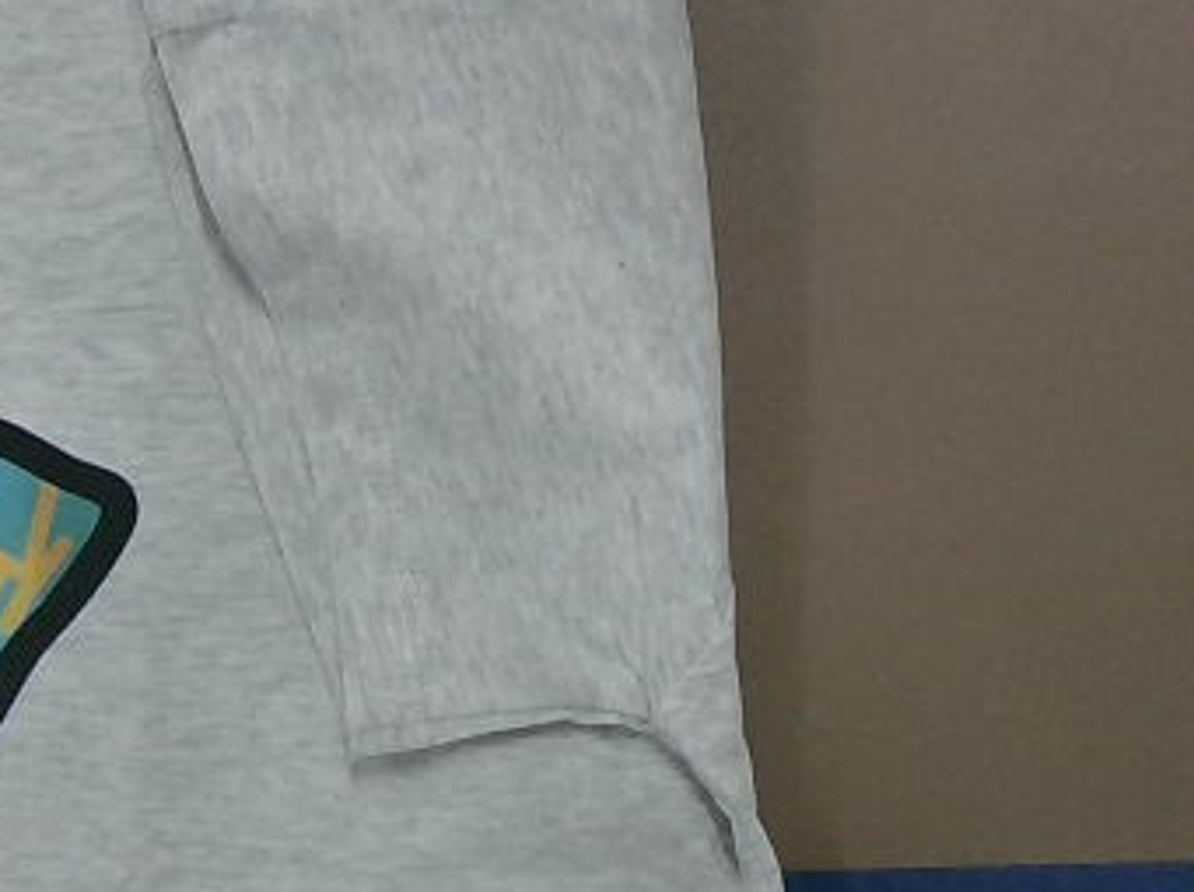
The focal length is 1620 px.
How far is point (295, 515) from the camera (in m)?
0.371
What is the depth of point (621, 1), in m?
0.349
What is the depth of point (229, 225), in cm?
36.9
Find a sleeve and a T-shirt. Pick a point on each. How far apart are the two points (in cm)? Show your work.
Sleeve: pixel (428, 92), depth: about 37.0 cm
T-shirt: pixel (134, 844), depth: about 37.0 cm
Offset across the image: about 18.5 cm
Depth offset = 37.0 - 37.0 = 0.0 cm
Total distance = sqrt(offset across the image^2 + depth offset^2) = sqrt(18.5^2 + 0.0^2) = 18.5 cm
